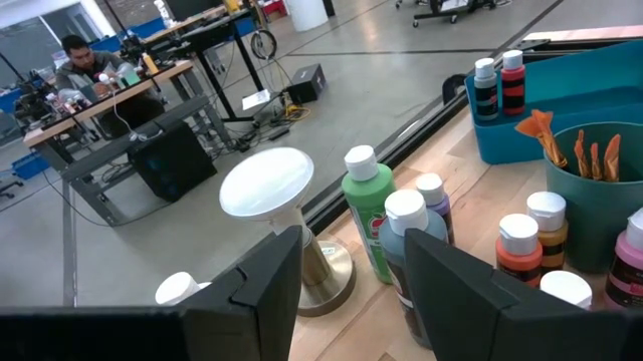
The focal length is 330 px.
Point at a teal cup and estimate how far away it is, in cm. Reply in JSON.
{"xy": [604, 202], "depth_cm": 24.4}
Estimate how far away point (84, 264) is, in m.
2.275
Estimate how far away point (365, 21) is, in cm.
513.1
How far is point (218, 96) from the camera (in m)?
3.144
